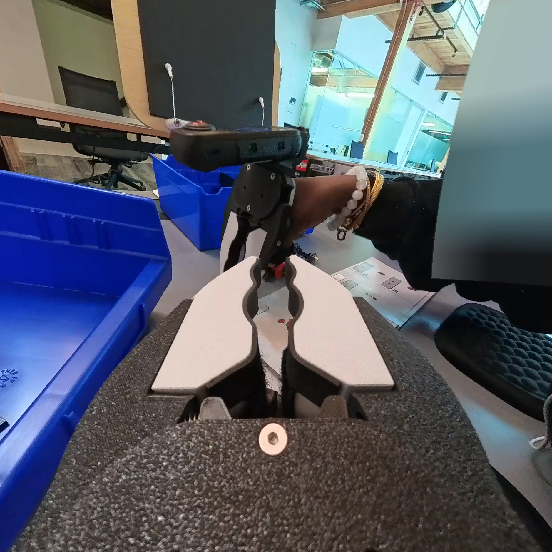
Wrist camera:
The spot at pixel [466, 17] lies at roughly 154.9 inches from the camera.
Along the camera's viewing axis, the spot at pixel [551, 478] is 7.1 inches out.
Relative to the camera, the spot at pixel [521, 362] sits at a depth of 10.2 inches.
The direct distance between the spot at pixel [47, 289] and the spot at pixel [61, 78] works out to 116.5 inches.
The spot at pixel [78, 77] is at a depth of 82.7 inches.
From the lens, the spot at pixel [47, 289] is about 8.8 inches away.
